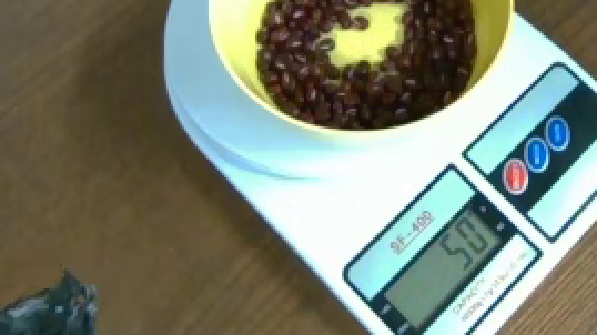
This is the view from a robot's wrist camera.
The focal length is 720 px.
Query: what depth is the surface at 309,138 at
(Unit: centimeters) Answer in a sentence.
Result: The surface at 309,138 appears at a camera distance of 30.0 cm.
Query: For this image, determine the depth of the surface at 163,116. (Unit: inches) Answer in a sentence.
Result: The estimated depth of the surface at 163,116 from the camera is 14.6 in.
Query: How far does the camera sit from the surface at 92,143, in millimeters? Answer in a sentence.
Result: The z-distance from the camera to the surface at 92,143 is 371 mm.
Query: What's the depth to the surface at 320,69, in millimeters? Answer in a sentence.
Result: The z-distance from the camera to the surface at 320,69 is 315 mm.
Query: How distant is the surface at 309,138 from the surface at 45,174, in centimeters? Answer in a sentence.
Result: distance from the surface at 45,174 to the surface at 309,138 is roughly 14.0 cm
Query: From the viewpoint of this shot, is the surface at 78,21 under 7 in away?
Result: Nope.
